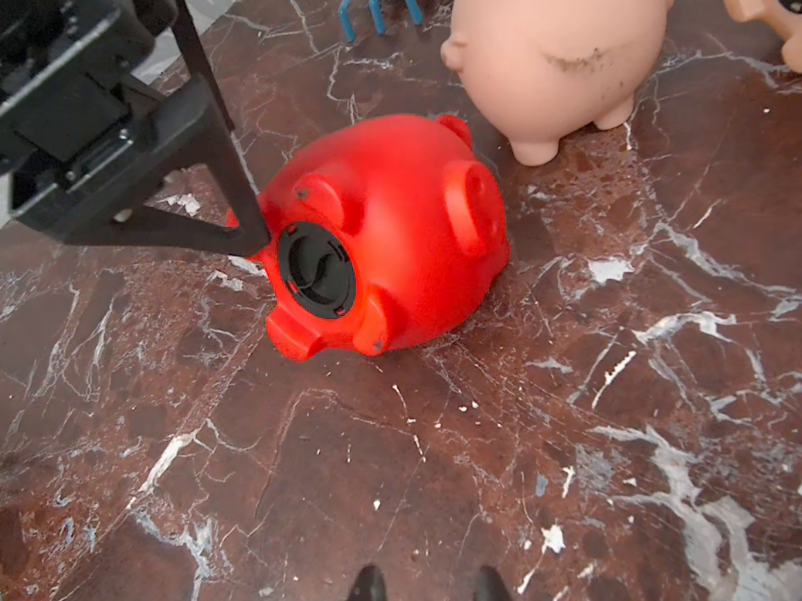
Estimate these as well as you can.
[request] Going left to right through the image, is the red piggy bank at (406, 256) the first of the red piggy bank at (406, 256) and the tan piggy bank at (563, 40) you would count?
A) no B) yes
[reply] B
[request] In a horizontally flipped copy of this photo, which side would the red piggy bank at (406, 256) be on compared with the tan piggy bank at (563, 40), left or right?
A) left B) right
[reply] B
